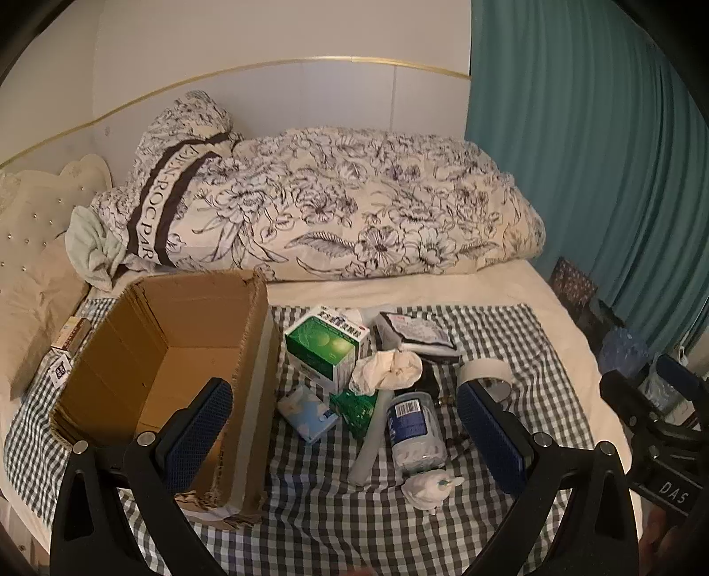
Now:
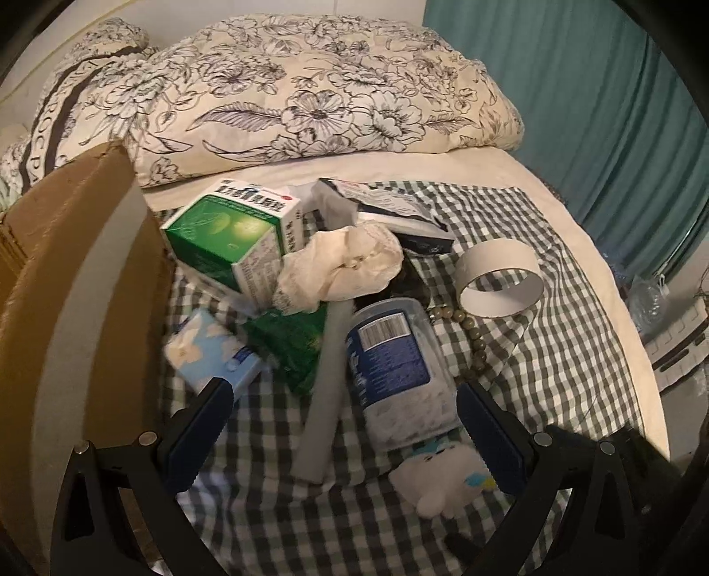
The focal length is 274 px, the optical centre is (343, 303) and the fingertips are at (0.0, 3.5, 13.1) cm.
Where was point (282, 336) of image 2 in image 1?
[351, 406]
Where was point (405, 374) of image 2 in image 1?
[415, 429]
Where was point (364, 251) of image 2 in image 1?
[402, 365]
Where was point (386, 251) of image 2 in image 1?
[414, 366]
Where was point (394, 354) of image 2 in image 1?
[410, 419]
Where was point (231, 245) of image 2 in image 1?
[332, 355]
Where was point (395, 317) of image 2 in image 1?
[414, 401]
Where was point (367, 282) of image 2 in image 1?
[402, 382]
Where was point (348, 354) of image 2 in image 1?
[387, 419]
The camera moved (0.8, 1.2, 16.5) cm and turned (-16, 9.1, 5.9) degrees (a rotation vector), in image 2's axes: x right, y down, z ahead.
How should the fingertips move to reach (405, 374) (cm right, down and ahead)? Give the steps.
In image 1: (415, 429)
Lens distortion: too large to triangulate
Depth ≈ 14.7 cm
Right of the camera ≈ 3.5 cm
Down from the camera ≈ 3.9 cm
From the fingertips = (right, down, depth) − fingertips = (3.5, 3.9, 14.7) − (0.0, 3.5, 13.1) = (3.5, 0.4, 1.6) cm
Between the fingers? maybe
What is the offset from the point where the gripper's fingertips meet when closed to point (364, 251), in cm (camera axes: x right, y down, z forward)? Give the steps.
In image 1: (402, 365)
Lens distortion: too large to triangulate
Depth ≈ 17.9 cm
Right of the camera = (x − centre x) × depth ÷ focal length = (364 − 343) × 17.9 ÷ 274 = 1.4 cm
Down from the camera = (y − centre y) × depth ÷ focal length = (251 − 303) × 17.9 ÷ 274 = -3.4 cm
From the fingertips = (right, down, depth) − fingertips = (1.4, -3.4, 17.9) − (0.0, 3.5, 13.1) = (1.4, -6.9, 4.8) cm
Between the fingers? no
